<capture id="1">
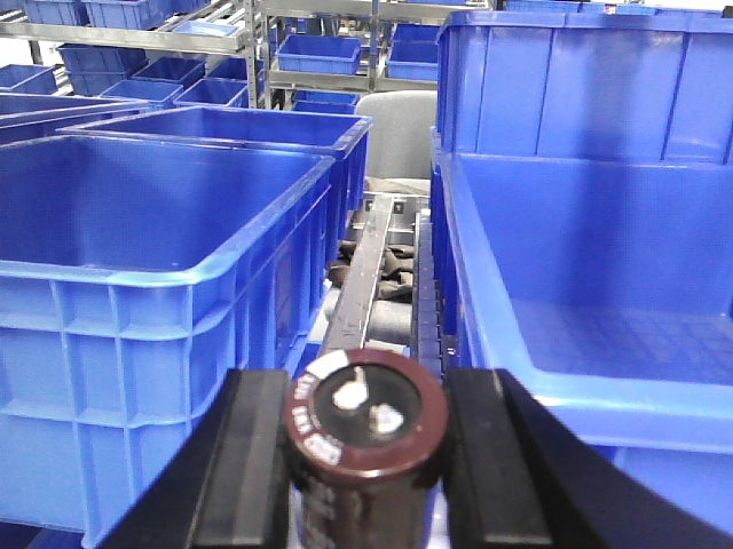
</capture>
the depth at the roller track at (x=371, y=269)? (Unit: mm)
669 mm
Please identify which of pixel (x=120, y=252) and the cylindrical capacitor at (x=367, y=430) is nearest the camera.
the cylindrical capacitor at (x=367, y=430)
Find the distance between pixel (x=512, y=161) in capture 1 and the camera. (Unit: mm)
597 mm
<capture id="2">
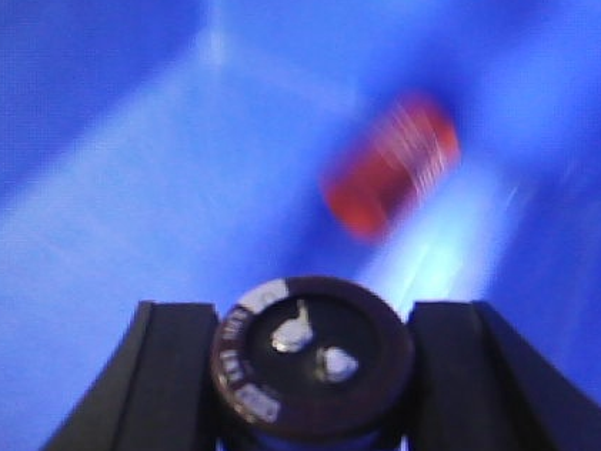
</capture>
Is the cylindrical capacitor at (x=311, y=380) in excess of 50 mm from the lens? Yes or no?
yes
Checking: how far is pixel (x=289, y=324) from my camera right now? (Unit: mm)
101 mm
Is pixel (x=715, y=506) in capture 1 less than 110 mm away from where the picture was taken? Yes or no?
no
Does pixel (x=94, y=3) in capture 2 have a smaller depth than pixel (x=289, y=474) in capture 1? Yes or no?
no
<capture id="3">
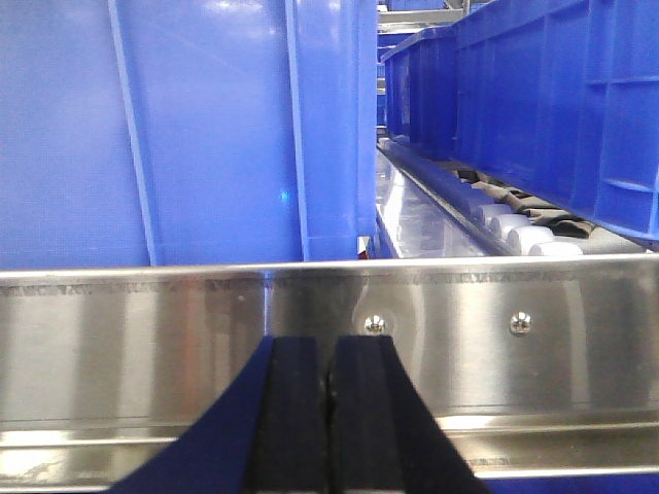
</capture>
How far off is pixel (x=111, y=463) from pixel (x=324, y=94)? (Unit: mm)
182 mm
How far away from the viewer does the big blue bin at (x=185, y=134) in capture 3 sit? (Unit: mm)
226 mm
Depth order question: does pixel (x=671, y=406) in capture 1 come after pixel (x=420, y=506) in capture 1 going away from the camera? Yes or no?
yes
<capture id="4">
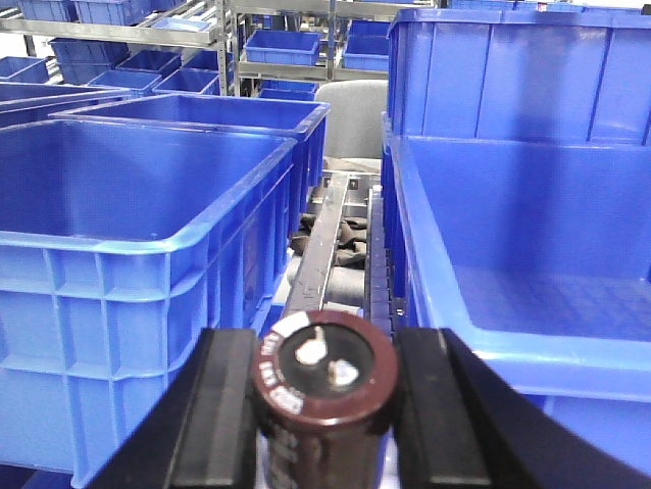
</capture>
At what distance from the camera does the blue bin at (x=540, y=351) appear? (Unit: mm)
185 mm
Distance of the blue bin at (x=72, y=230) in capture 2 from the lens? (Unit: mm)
360 mm
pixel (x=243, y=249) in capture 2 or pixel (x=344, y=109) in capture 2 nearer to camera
pixel (x=243, y=249) in capture 2
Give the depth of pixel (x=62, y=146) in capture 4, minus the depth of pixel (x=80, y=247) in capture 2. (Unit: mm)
259 mm
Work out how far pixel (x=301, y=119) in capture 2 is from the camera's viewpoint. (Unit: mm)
431 mm
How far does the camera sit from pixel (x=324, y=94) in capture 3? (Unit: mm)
221 mm
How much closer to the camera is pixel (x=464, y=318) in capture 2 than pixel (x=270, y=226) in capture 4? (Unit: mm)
389 mm
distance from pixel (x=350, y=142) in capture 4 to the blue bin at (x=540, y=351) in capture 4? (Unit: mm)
1279 mm
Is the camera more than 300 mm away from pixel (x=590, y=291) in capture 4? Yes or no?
yes
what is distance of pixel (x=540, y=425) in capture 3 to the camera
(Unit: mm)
218 mm
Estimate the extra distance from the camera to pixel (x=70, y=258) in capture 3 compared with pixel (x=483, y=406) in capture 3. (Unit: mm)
36 mm
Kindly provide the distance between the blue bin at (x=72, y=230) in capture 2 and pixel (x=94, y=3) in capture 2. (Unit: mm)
120 mm
